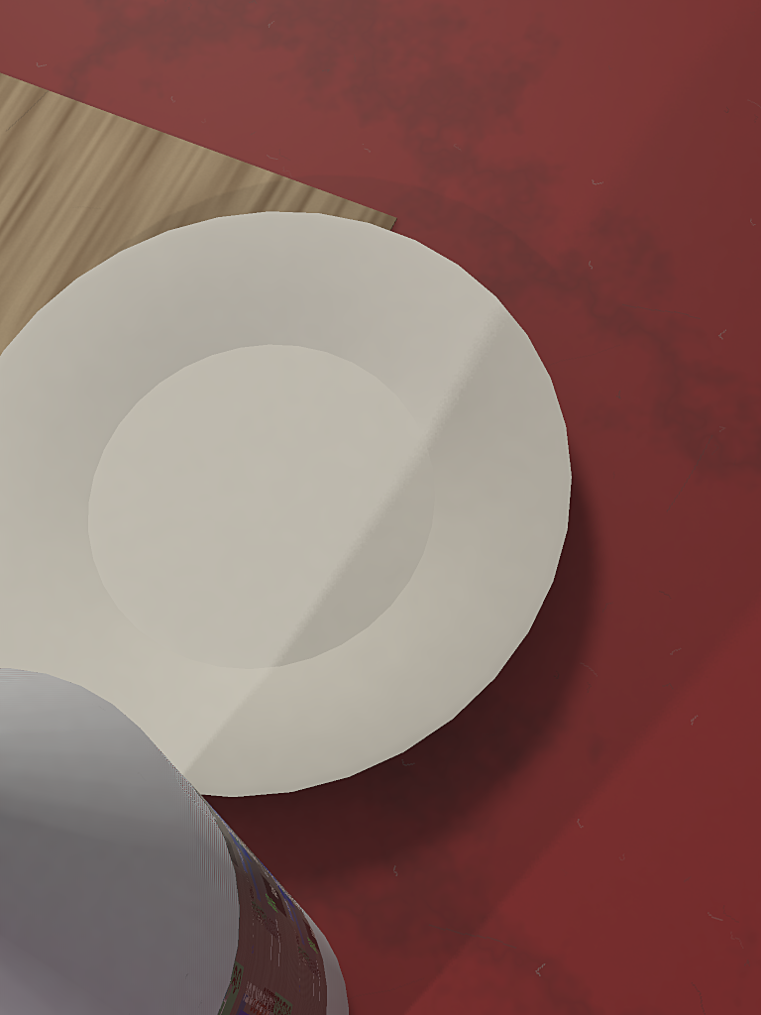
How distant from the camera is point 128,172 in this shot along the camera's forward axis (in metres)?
0.557

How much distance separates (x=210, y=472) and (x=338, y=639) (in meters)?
0.066

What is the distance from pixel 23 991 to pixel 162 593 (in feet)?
0.822

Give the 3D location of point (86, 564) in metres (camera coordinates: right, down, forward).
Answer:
(-0.085, 0.016, 0.500)

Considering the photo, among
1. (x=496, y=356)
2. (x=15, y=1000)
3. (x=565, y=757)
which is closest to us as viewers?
(x=15, y=1000)

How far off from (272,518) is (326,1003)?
0.146m

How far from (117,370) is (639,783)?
0.196m

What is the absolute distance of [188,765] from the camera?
0.462 m

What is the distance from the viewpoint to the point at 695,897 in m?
0.449

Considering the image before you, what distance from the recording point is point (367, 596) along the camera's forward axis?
0.487 m

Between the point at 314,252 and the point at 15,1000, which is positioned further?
the point at 314,252

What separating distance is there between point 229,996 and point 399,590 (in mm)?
192

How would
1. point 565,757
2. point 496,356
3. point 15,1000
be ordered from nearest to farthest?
1. point 15,1000
2. point 565,757
3. point 496,356

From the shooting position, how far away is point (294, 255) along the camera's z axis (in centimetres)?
52.2

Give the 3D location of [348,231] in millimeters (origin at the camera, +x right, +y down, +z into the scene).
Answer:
(-10, -83, 520)

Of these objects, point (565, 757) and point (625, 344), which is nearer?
point (565, 757)

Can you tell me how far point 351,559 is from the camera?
492 millimetres

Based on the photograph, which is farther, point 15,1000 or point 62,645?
point 62,645

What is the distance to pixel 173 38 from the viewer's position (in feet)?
1.894

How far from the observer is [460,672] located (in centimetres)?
46.4

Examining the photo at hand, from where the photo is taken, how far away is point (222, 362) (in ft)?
1.711

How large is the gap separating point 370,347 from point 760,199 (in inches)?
5.06

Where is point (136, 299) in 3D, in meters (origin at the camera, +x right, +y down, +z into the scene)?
(-0.074, -0.063, 0.523)
